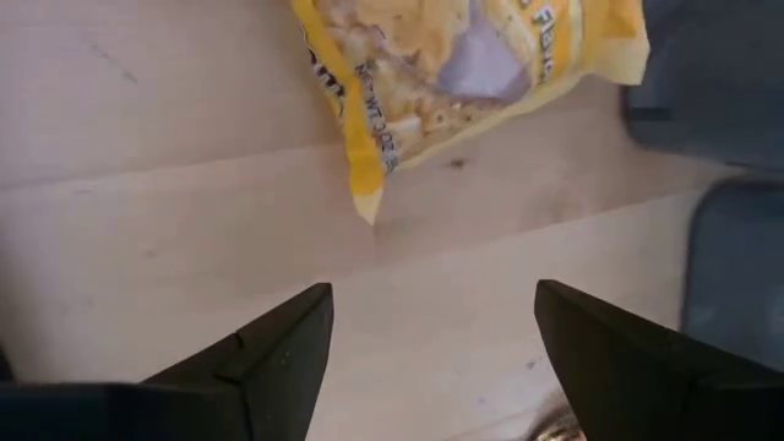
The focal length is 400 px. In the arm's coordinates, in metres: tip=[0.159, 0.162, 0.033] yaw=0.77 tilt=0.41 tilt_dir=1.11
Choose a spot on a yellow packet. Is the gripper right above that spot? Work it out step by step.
Yellow packet: at (434, 67)
Spot straight below the gripper: (382, 256)
Gap right in the image ≈ 0.002 m
Gap up in the image ≈ 0.059 m
Image right, in the arm's axes = (cos(yaw), sin(yaw)) = (cos(0.77), sin(0.77)) = (0.718, 0.696)
Image up, in the arm's axes = (-sin(yaw), cos(yaw)) = (-0.696, 0.718)
Move = gap right × image right + gap up × image up = 0.002 × (0.718, 0.696) + 0.059 × (-0.696, 0.718) = (-0.040, 0.044) m
Goal = tip + move = (0.159, 0.162) + (-0.040, 0.044) = (0.119, 0.206) m
Distance to move = √((-0.040)² + 0.044²) = 0.059 m
Lined up (within 0.02 m)? 0.059 ≥ 0.02, so no
